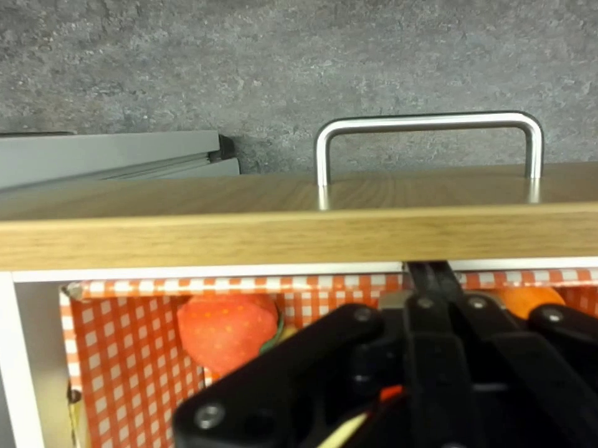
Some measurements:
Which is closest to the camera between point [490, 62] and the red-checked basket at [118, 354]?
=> The red-checked basket at [118, 354].
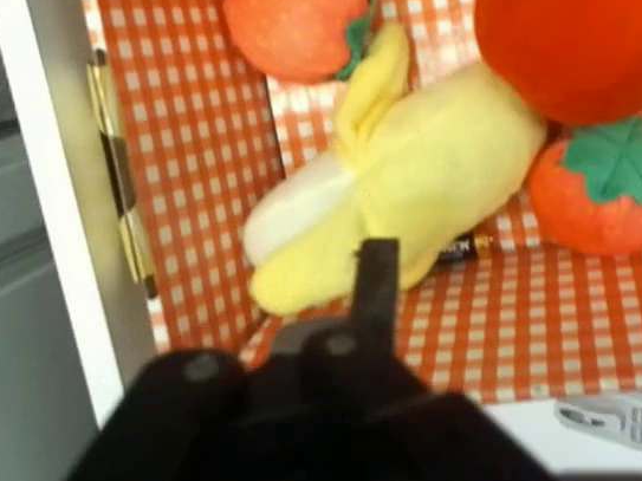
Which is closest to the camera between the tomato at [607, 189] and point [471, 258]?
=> The tomato at [607, 189].
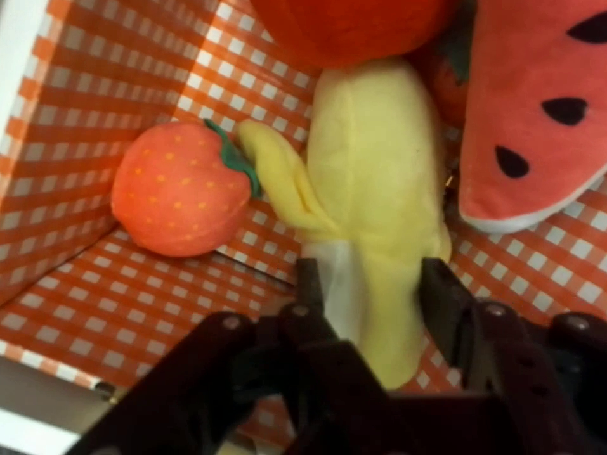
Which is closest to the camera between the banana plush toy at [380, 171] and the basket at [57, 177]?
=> The basket.
